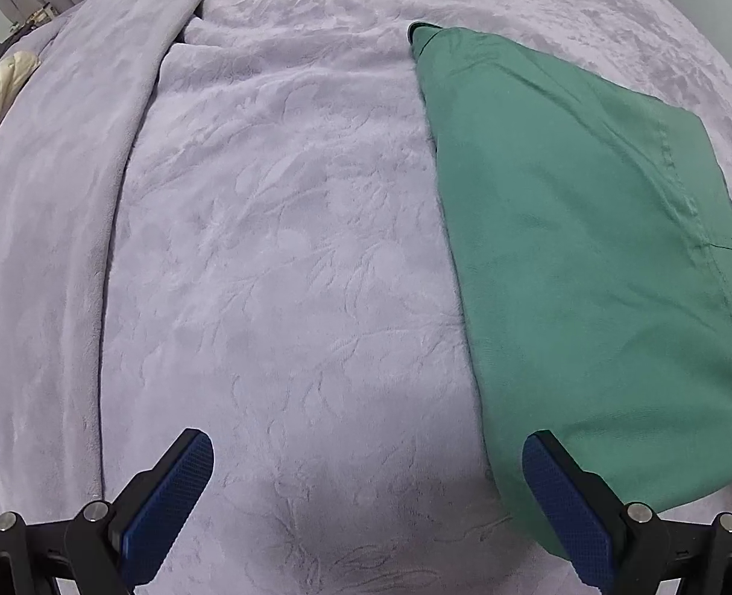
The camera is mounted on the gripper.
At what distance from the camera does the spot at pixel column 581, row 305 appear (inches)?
6.4
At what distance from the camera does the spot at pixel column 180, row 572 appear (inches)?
6.9
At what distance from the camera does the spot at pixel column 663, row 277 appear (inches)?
6.5
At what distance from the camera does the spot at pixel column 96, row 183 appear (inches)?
10.5
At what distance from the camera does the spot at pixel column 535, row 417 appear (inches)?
6.1
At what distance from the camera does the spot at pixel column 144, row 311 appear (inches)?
9.5
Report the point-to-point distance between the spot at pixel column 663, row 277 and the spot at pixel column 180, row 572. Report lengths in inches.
14.0
